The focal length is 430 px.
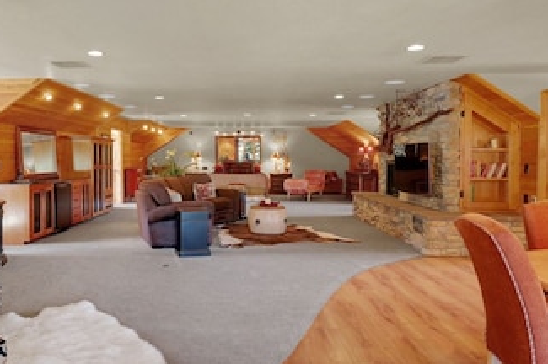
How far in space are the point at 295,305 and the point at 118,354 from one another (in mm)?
1727

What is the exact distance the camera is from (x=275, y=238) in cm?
728

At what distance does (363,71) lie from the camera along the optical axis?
19.7 feet

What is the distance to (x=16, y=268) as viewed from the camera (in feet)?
15.5

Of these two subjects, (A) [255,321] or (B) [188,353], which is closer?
(B) [188,353]

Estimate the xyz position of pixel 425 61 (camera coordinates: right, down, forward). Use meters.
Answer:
(1.73, -1.44, 5.39)

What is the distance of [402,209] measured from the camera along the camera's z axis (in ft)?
23.9

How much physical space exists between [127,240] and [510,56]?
5.68m

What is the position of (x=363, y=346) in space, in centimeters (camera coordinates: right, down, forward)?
(59, 115, 324)

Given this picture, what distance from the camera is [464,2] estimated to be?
341 cm

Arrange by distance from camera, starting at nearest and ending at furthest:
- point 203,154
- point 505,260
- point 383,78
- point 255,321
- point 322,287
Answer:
1. point 505,260
2. point 255,321
3. point 322,287
4. point 383,78
5. point 203,154

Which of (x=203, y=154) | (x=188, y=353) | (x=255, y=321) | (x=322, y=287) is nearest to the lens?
(x=188, y=353)

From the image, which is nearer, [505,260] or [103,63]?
[505,260]

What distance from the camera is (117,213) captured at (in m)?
9.86

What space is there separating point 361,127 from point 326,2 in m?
10.6

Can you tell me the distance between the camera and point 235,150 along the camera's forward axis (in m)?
16.5

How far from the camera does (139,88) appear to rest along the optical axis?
679cm

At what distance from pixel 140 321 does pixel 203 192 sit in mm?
5327

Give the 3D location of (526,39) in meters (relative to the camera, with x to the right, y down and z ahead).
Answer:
(2.38, -1.39, 4.55)

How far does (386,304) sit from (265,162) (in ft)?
41.1

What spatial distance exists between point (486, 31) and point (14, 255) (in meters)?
6.02

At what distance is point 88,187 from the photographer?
28.4 ft
